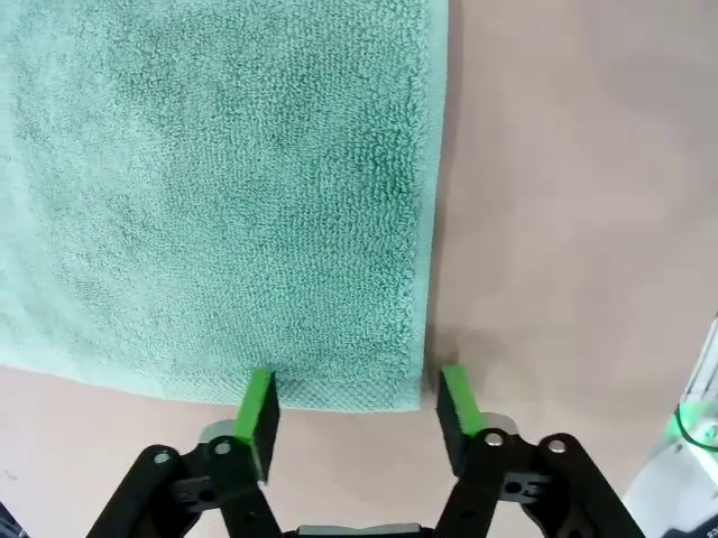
### From the camera, how far is pixel (x=321, y=145)?
1) 59 millimeters 2) 29 millimeters 3) 120 millimeters
3)

### Give me the range from the camera to pixel (x=189, y=492).
1) 54 millimeters 2) 90 millimeters 3) 32 millimeters
2)

### Find the depth of pixel (x=697, y=270).
1) 123 millimeters 2) 76 millimeters
1)

### Camera-to-pixel (x=36, y=203) range?
1) 136 millimeters 2) 69 millimeters 3) 268 millimeters
1)

### Less than 60 millimeters between the lens and pixel (x=689, y=272)?
1) No 2) Yes
1)

